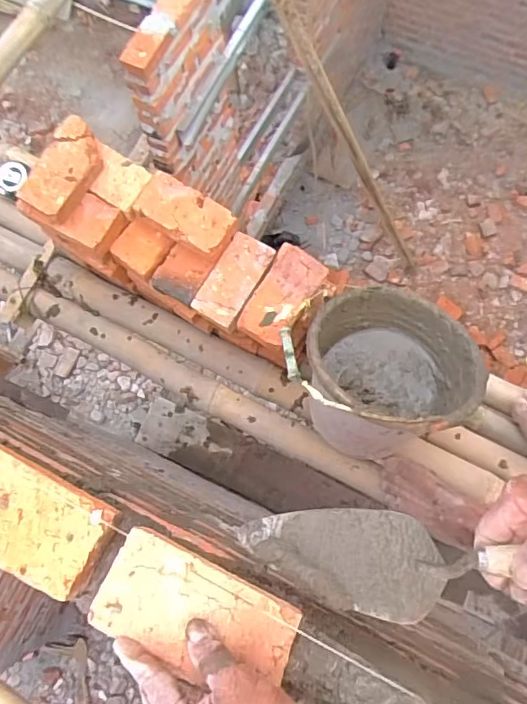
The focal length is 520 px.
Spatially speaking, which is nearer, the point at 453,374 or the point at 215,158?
the point at 453,374

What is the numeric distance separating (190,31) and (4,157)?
2.789 feet

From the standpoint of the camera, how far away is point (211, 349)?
3.368 ft

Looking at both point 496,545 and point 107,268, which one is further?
point 107,268

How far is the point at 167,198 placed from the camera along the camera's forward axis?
87.9cm

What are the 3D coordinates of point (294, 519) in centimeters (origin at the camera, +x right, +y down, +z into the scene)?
(2.9, 15.7, 48.5)

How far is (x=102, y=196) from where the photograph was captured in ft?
2.927

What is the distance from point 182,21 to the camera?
1.630m

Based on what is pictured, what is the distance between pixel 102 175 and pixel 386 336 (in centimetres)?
57.6

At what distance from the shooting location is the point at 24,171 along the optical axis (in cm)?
115.9

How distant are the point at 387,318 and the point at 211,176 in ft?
5.518

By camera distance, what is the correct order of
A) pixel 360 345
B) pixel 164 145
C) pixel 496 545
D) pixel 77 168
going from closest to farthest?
1. pixel 496 545
2. pixel 77 168
3. pixel 360 345
4. pixel 164 145

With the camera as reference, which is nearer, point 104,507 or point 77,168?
point 104,507

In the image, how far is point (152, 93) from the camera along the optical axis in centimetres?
165.5

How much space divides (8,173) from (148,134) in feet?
2.741

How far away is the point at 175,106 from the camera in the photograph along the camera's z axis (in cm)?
185.4

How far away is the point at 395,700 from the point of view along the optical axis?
43.4 cm

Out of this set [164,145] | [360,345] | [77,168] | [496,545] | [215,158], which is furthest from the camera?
[215,158]

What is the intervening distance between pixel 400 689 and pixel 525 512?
0.185 m

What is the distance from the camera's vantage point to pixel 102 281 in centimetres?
109.0

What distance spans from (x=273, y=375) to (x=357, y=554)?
0.566 metres

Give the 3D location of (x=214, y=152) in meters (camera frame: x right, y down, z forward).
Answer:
(-0.216, -0.888, 2.307)

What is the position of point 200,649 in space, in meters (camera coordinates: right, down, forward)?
(-0.047, 0.223, 0.389)
